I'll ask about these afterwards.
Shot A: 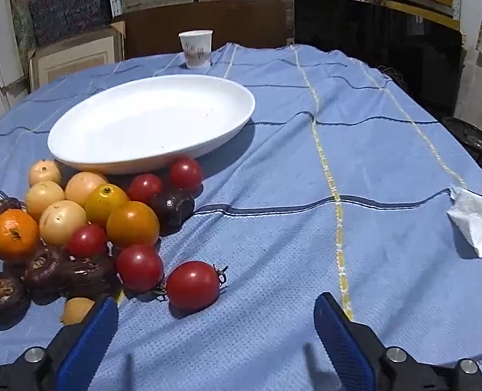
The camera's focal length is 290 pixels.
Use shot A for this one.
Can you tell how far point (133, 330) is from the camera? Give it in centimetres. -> 14.7 cm
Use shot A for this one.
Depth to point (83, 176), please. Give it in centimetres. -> 22.5 cm
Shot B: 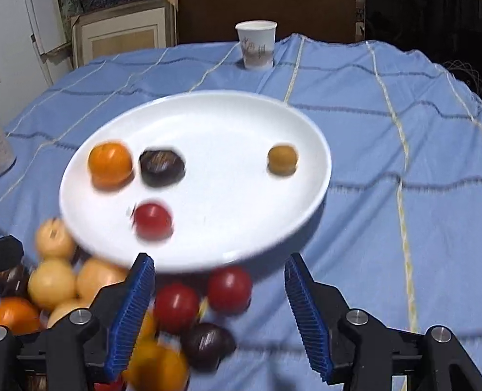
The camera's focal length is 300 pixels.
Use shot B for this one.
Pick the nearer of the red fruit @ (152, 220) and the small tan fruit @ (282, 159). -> The red fruit
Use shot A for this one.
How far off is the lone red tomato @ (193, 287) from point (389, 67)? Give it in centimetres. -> 152.6 cm
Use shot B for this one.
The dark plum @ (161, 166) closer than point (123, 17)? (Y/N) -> Y
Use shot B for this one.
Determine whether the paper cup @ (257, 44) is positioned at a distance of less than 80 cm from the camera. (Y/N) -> Y
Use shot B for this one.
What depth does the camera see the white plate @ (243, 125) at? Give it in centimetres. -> 34.1 cm
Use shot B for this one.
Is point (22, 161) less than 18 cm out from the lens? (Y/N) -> N
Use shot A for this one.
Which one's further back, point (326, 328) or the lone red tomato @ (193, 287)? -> The lone red tomato @ (193, 287)
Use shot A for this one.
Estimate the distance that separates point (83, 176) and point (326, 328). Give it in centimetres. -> 22.6 cm
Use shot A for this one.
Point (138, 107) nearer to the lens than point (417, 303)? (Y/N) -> N
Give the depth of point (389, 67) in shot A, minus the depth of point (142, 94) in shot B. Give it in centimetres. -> 76.2 cm
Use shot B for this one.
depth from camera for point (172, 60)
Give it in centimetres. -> 58.2 cm
